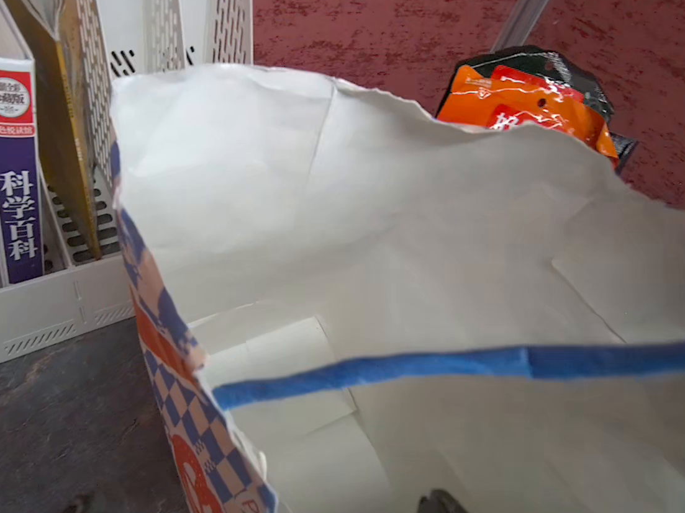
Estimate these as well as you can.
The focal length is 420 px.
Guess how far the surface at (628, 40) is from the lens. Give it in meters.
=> 0.746
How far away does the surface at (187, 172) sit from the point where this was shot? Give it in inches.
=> 7.2
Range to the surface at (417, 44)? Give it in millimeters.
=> 763
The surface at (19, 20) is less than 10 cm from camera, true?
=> No.
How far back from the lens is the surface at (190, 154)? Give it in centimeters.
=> 17.7
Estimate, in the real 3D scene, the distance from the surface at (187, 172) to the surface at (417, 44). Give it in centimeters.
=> 67.9
